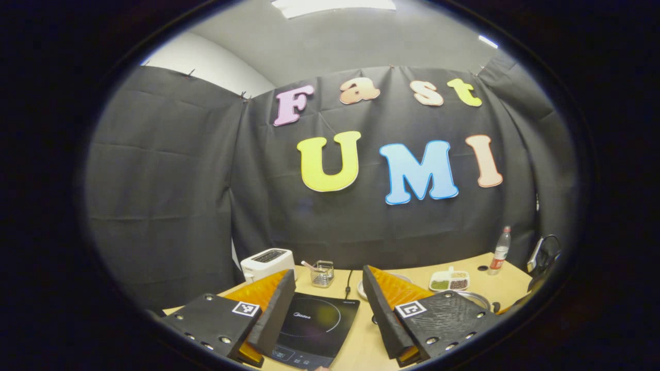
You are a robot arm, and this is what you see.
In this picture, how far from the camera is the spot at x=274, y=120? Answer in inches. I'd say 39.8 inches.
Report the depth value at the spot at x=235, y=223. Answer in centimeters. Roughly 94.5 centimeters.
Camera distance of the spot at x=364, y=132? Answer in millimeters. Estimated at 809 millimeters.
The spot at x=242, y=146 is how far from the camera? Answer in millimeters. Roughly 1019 millimeters from the viewpoint.
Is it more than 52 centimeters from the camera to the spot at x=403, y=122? Yes.
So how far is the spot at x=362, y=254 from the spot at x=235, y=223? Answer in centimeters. 82.3 centimeters
